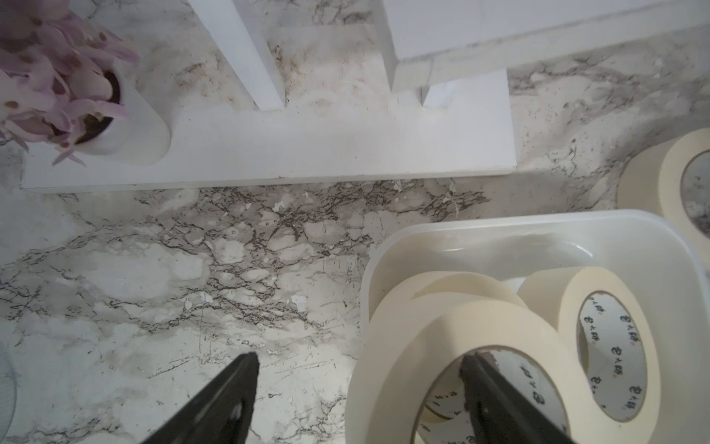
- How much more must the gripper move forward for its fingers to be level with the art tape roll located at (582, 299)? In inches, please. Return JSON.
- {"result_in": 2.8}
- Figure out whether the art tape roll located at (582, 299) lies left or right of the hand. Return JSON.
- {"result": "right"}
